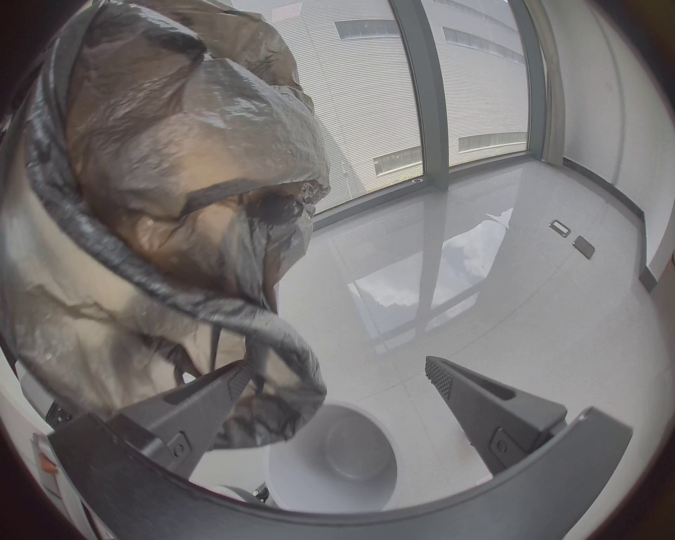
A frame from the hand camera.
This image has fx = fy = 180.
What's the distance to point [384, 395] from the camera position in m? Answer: approximately 0.434 m
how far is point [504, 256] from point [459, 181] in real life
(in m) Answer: approximately 0.733 m
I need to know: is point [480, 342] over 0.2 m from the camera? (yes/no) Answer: yes
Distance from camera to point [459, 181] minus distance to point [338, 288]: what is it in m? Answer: approximately 0.296 m
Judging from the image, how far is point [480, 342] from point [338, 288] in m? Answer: approximately 0.540 m
